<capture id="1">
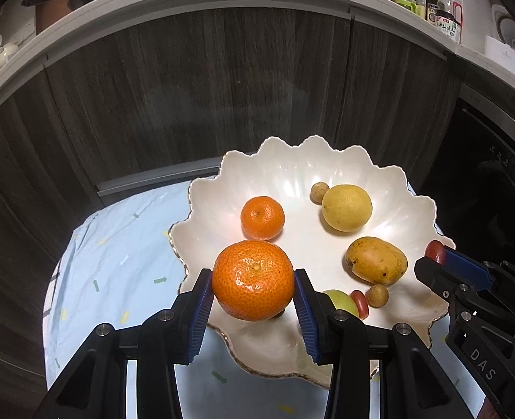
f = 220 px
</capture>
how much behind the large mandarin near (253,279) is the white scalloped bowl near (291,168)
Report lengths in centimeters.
Roughly 18.5 cm
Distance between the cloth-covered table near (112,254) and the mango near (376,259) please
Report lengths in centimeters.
Roughly 30.3 cm
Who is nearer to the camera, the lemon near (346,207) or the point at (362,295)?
The point at (362,295)
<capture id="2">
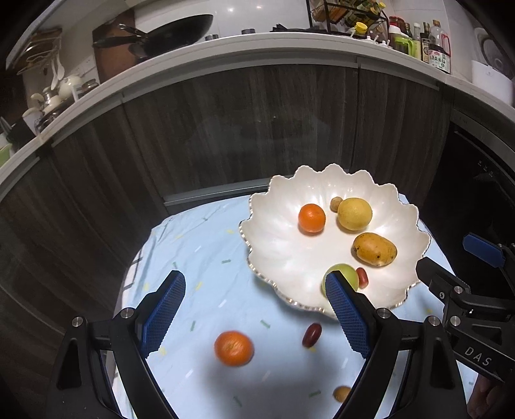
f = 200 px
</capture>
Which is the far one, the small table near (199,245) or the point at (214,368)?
The small table near (199,245)
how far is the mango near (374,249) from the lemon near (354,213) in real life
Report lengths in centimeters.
Roughly 6.6 cm
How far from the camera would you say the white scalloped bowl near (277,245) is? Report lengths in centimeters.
Roughly 30.7 cm
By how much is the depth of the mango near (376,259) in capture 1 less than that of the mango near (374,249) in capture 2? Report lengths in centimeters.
5.7 cm
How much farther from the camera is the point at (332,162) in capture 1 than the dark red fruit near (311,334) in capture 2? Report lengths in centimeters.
8.3 cm
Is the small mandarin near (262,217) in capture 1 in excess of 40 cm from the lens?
No
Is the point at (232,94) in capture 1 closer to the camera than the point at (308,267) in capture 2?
No
